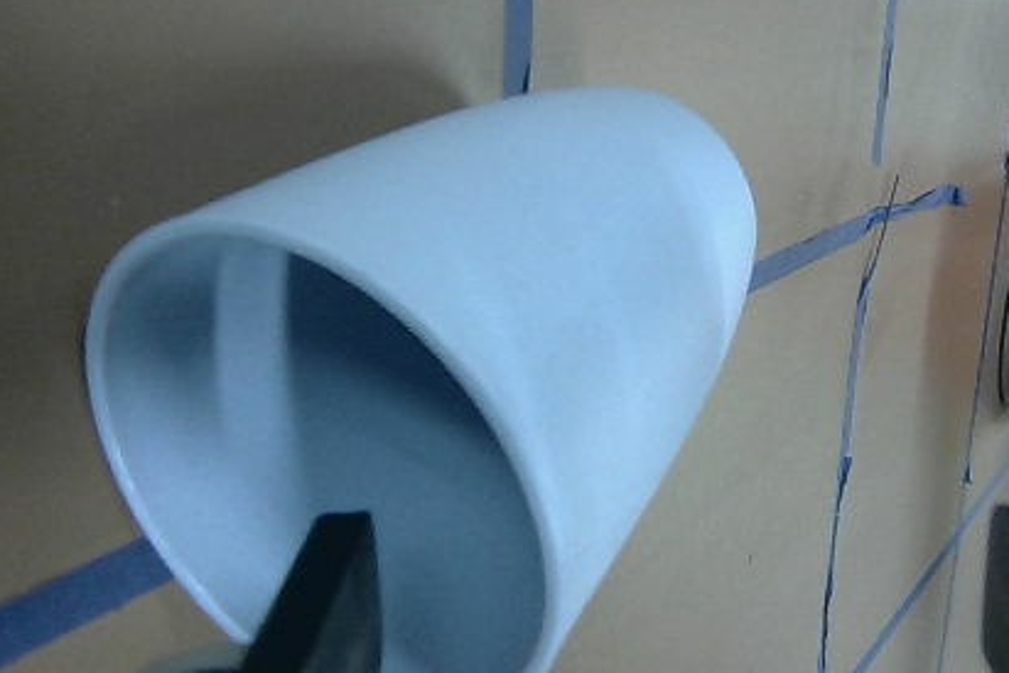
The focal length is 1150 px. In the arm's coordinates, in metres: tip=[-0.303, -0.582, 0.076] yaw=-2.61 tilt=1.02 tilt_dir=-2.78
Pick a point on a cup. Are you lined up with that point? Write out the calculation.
Cup: pixel (452, 327)
Where the gripper would land, going straight down: (311, 405)
Offset right in the image ≈ -0.027 m, after correcting for the viewing angle (in raw pixels, the point is right of the landing spot)
Offset up in the image ≈ 0.038 m
Image right, in the arm's axes = (cos(yaw), sin(yaw)) = (cos(-2.61), sin(-2.61)) = (-0.862, -0.507)
Image up, in the arm's axes = (-sin(yaw), cos(yaw)) = (0.507, -0.862)
Move = offset right · image right + offset up · image up = -0.027 · (-0.862, -0.507) + 0.038 · (0.507, -0.862) = (0.043, -0.019) m
New position = tip + move = (-0.303, -0.582) + (0.043, -0.019) = (-0.260, -0.601) m
Distance to move = √(0.043² + (-0.019)²) = 0.047 m
Lined up (within 0.02 m)? 0.047 ≥ 0.02, so no
